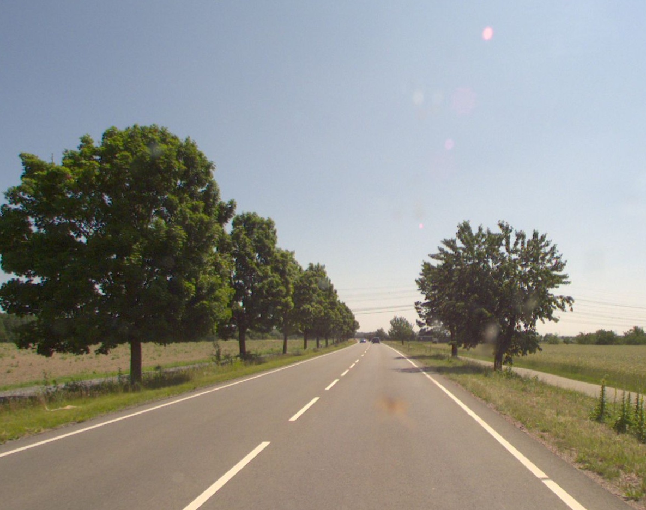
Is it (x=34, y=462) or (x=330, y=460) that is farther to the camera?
(x=34, y=462)

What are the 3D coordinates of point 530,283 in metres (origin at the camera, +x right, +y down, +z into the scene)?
(11.38, 1.51, 27.91)

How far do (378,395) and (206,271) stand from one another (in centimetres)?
959

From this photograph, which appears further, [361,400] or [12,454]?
[361,400]

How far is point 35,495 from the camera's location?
5.32 meters

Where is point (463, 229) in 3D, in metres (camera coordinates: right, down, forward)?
(7.40, -1.30, 27.33)

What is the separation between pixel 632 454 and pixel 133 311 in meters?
16.0

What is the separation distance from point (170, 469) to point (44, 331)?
14.9 metres

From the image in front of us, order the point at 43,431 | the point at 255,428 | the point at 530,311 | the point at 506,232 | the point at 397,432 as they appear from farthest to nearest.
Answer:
the point at 506,232 → the point at 530,311 → the point at 43,431 → the point at 255,428 → the point at 397,432

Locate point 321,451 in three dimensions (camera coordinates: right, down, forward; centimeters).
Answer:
(-1, 260, 682)

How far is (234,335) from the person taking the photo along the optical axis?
36151 millimetres

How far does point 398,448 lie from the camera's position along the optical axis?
6918 millimetres

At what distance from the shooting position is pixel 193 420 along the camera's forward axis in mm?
10001

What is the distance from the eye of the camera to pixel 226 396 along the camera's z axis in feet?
46.1

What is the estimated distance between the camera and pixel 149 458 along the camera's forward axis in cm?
682

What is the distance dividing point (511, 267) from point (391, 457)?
68.9 ft

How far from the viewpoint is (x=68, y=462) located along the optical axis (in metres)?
6.81

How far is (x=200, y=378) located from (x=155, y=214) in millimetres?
6292

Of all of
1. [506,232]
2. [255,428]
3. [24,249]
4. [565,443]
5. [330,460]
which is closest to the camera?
[330,460]

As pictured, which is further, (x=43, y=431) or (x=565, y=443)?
(x=43, y=431)

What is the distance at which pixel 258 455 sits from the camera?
682 cm

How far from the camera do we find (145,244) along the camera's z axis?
18.1 metres

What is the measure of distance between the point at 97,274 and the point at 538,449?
51.1 feet
